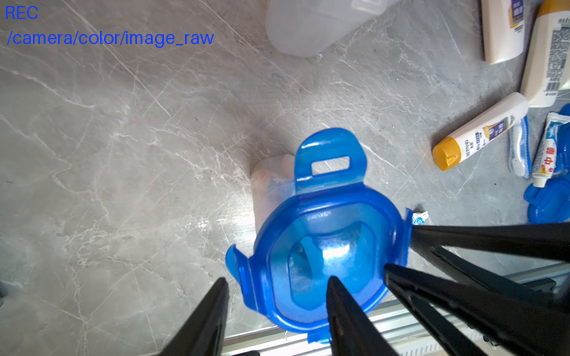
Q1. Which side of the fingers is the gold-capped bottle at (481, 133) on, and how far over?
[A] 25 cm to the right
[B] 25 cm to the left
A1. A

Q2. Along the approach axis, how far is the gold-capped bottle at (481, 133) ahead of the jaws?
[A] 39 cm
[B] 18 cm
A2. B

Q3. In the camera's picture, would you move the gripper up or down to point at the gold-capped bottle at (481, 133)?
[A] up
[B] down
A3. A

